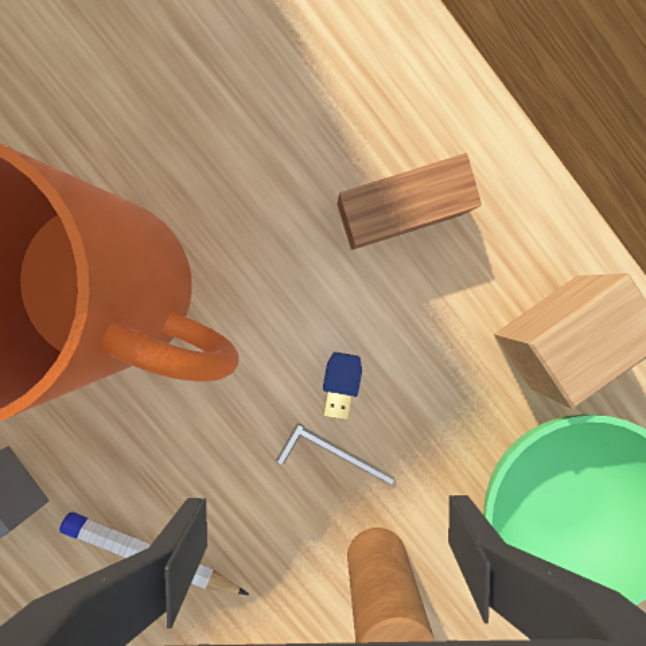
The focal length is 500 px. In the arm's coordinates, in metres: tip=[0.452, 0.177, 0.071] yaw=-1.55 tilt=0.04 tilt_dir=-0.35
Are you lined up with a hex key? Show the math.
Hex key: pixel (333, 448)
Going straight down, the gripper lands at: (324, 417)
Error right in the image ≈ 0.004 m
Error up in the image ≈ -0.014 m
Image right, in the arm's axes = (cos(yaw), sin(yaw)) = (cos(-1.55), sin(-1.55)) = (0.021, -1.000)
Image up, in the arm's axes = (-sin(yaw), cos(yaw)) = (1.000, 0.021)
Move = error right × image right + error up × image up = 0.004 × (0.021, -1.000) + (-0.014) × (1.000, 0.021) = (-0.014, -0.004) m
Target = tip + move = (0.452, 0.177) + (-0.014, -0.004) = (0.438, 0.173) m
Length of the move = √((-0.014)² + (-0.004)²) = 0.015 m
Lined up (within 0.02 m)? 0.015 < 0.02, so yes
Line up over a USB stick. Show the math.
USB stick: pixel (341, 384)
Going straight down, the gripper lands at: (324, 417)
Error right in the image ≈ 0.007 m
Error up in the image ≈ 0.019 m
Image right, in the arm's axes = (cos(yaw), sin(yaw)) = (cos(-1.55), sin(-1.55)) = (0.021, -1.000)
Image up, in the arm's axes = (-sin(yaw), cos(yaw)) = (1.000, 0.021)
Move = error right × image right + error up × image up = 0.007 × (0.021, -1.000) + 0.019 × (1.000, 0.021) = (0.019, -0.007) m
Target = tip + move = (0.452, 0.177) + (0.019, -0.007) = (0.471, 0.170) m
Length of the move = √(0.019² + (-0.007)²) = 0.02025 m
Lined up before moving (within 0.02 m)? 0.02025 ≥ 0.02, so no
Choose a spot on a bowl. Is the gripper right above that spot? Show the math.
Bowl: pixel (594, 501)
Going straight down, the gripper lands at: (324, 417)
Error right in the image ≈ 0.134 m
Error up in the image ≈ -0.042 m
Image right, in the arm's axes = (cos(yaw), sin(yaw)) = (cos(-1.55), sin(-1.55)) = (0.021, -1.000)
Image up, in the arm's axes = (-sin(yaw), cos(yaw)) = (1.000, 0.021)
Move = error right × image right + error up × image up = 0.134 × (0.021, -1.000) + (-0.042) × (1.000, 0.021) = (-0.039, -0.135) m
Target = tip + move = (0.452, 0.177) + (-0.039, -0.135) = (0.413, 0.042) m
Length of the move = √((-0.039)² + (-0.135)²) = 0.141 m
Lined up (within 0.02 m)? 0.141 ≥ 0.02, so no
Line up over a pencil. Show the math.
Pencil: pixel (131, 544)
Going straight down, the gripper lands at: (324, 417)
Error right in the image ≈ -0.092 m
Error up in the image ≈ -0.058 m
Image right, in the arm's axes = (cos(yaw), sin(yaw)) = (cos(-1.55), sin(-1.55)) = (0.021, -1.000)
Image up, in the arm's axes = (-sin(yaw), cos(yaw)) = (1.000, 0.021)
Move = error right × image right + error up × image up = -0.092 × (0.021, -1.000) + (-0.058) × (1.000, 0.021) = (-0.060, 0.091) m
Target = tip + move = (0.452, 0.177) + (-0.060, 0.091) = (0.392, 0.268) m
Length of the move = √((-0.060)² + 0.091²) = 0.109 m
Lined up before moving (within 0.02 m)? 0.109 ≥ 0.02, so no
